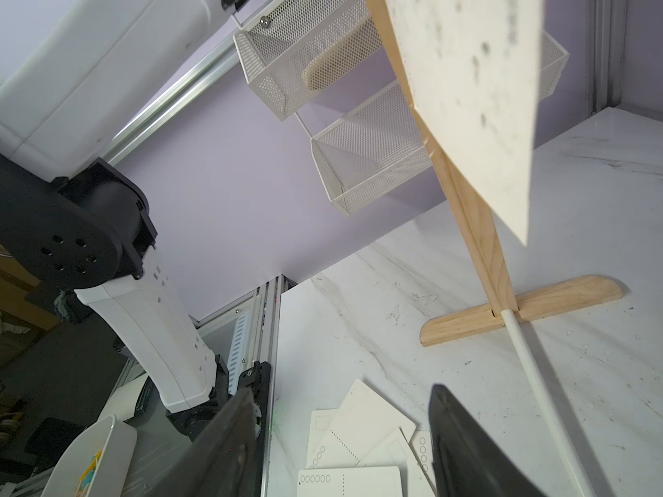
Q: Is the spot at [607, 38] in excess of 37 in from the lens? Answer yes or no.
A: no
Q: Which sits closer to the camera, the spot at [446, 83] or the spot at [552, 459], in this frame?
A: spot at [446, 83]
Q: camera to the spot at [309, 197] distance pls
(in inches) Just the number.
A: 22.4
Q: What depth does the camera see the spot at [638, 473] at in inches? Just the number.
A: 8.9
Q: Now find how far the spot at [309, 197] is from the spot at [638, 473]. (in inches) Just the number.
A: 20.8
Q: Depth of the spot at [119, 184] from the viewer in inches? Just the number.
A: 10.4
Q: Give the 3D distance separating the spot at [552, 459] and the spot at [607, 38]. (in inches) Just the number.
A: 22.4
